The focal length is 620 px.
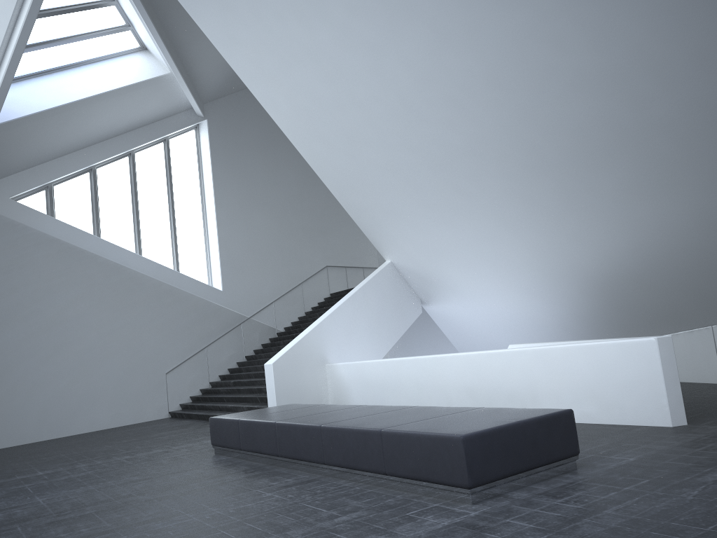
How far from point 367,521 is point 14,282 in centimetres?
1362

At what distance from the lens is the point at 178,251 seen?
19985 millimetres

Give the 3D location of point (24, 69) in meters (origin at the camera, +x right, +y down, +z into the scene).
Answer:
(-8.04, -4.80, 14.95)

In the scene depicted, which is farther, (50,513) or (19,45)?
(19,45)

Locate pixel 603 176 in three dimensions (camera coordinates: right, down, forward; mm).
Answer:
(3761, -1411, 9515)

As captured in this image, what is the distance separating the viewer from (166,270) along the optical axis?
18.8m

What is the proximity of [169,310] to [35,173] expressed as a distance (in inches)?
206

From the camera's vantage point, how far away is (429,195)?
13.2 metres

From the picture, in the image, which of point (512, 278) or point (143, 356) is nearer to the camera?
point (512, 278)

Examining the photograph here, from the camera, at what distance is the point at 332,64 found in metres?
11.1

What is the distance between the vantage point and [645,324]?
41.2 ft

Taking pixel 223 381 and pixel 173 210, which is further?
pixel 173 210

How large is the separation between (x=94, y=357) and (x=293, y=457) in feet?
36.2

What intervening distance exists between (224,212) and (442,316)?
8.06 meters

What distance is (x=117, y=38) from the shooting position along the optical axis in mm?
16746

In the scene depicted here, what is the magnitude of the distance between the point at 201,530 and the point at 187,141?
17.5m

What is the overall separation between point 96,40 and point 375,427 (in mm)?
14249

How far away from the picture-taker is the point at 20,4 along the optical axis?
39.0 ft

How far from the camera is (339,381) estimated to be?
13.7m

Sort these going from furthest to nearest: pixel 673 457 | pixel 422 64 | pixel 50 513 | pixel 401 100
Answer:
pixel 401 100
pixel 422 64
pixel 50 513
pixel 673 457

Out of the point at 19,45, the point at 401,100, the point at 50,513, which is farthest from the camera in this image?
the point at 19,45

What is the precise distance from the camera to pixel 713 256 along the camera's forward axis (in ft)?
31.5

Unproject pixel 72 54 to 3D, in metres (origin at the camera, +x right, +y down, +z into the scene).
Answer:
(-7.30, -5.46, 15.85)
